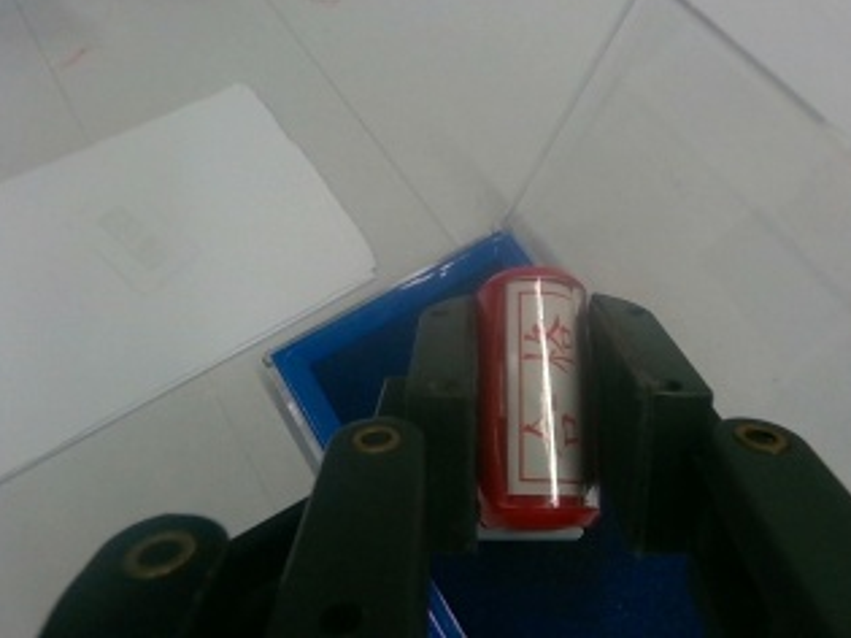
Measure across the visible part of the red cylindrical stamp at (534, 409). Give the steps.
Real size ≈ 4.0 cm
Opposite edges: (530, 268), (539, 527)
Size in pixels = √((539 - 530)² + (527 - 268)²) = 259 px
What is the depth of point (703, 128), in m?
0.237
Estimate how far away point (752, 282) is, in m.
0.206
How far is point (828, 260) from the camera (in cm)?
21.2
